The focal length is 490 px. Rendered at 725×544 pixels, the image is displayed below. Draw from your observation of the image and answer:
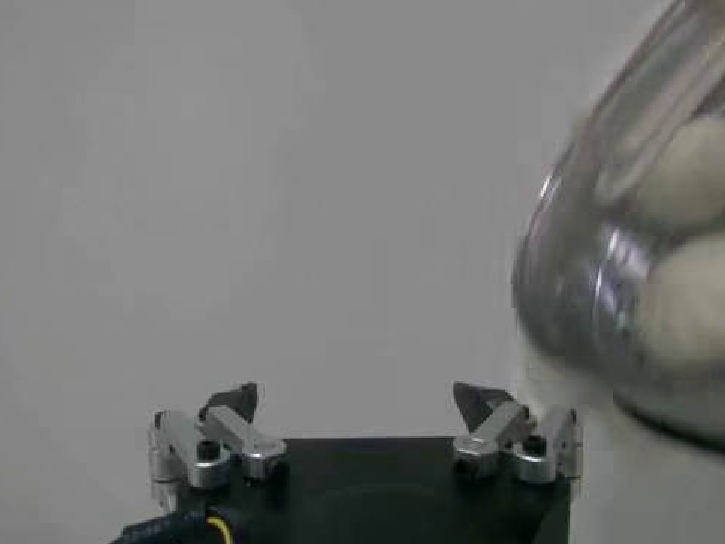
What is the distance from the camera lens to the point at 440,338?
0.548m

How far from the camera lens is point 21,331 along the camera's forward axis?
0.537 meters

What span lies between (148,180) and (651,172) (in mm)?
473

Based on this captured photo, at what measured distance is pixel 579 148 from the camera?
397 millimetres

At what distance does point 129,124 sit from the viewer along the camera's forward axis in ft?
1.729

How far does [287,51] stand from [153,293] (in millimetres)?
305

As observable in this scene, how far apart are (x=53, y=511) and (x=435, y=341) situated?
50.0cm

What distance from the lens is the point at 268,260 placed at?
542 millimetres

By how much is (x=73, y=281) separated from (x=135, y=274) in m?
0.072

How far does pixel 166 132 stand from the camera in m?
0.529

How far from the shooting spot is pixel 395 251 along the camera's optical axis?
1.785 ft

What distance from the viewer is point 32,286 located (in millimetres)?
533

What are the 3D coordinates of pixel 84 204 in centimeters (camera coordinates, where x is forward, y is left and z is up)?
(52.9, 31.2, 7.6)

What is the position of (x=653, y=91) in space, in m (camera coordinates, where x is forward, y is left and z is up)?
(0.372, -0.212, 0.131)

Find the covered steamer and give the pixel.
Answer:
(685, 251)
